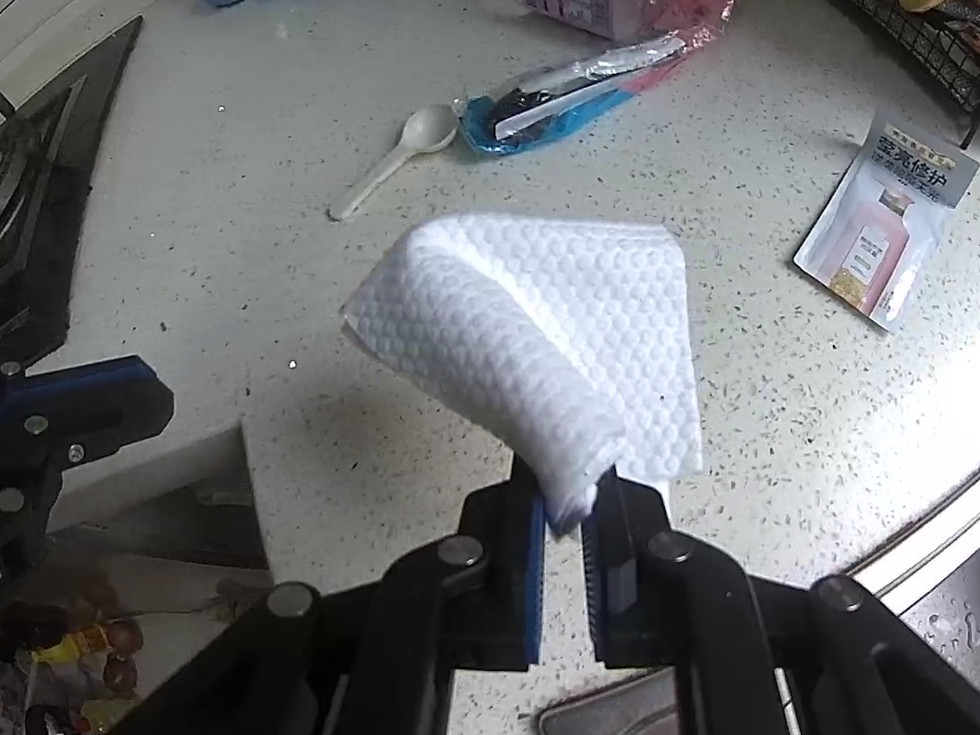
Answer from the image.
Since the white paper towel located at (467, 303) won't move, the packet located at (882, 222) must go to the left in the image to meet it.
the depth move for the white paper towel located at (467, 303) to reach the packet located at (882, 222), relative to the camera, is farther
